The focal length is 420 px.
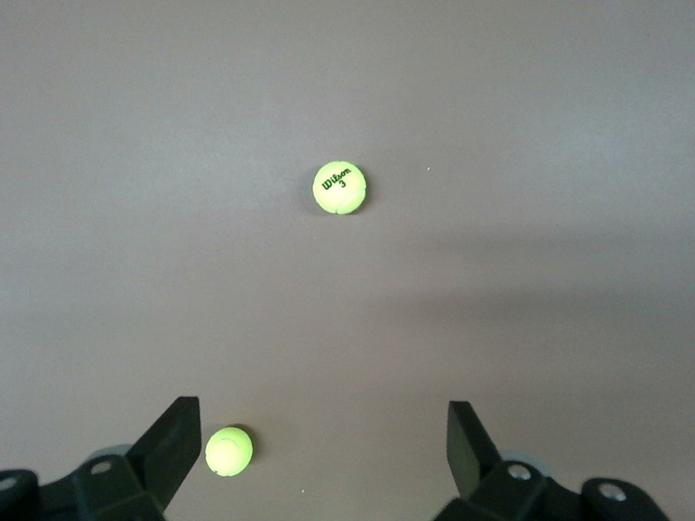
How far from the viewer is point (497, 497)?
0.099 m

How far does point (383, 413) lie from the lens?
635 millimetres

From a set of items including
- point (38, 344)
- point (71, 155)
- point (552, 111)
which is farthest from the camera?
point (38, 344)

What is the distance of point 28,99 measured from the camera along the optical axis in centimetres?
58.7

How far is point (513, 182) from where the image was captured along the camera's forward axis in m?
0.573

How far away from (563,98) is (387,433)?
0.536 metres

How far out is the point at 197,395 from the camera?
0.647m

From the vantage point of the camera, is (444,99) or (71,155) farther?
(71,155)

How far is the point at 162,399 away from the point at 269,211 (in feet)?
1.122

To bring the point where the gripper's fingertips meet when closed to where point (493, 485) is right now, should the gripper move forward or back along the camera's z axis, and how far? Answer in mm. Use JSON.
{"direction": "back", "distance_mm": 59}

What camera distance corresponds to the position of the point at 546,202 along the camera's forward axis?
1.886 ft

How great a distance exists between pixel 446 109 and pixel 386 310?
0.290 meters

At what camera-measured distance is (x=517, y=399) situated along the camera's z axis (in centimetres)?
62.1

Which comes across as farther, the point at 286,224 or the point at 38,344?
the point at 38,344

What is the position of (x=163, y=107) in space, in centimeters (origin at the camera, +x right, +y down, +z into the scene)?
(-26.0, -21.8, 58.0)

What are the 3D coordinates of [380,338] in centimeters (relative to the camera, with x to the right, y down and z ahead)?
(4.3, 10.7, 61.7)

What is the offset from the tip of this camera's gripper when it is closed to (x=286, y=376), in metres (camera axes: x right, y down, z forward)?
(-0.087, 0.105, 0.470)

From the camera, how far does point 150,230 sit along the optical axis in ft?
1.998

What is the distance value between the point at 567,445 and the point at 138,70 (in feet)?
2.700

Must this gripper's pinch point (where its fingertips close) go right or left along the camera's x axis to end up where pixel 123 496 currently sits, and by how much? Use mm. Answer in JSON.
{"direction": "left", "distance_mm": 43}

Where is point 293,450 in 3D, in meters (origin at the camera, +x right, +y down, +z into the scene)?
(-0.089, 0.290, 0.653)

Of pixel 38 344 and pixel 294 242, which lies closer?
pixel 294 242

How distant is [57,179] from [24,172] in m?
0.049

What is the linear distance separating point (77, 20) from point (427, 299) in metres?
0.615

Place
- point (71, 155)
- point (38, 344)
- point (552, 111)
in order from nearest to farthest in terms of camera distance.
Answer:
point (552, 111)
point (71, 155)
point (38, 344)

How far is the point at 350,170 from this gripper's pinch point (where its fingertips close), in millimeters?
406

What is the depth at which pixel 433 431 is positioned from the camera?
636 mm
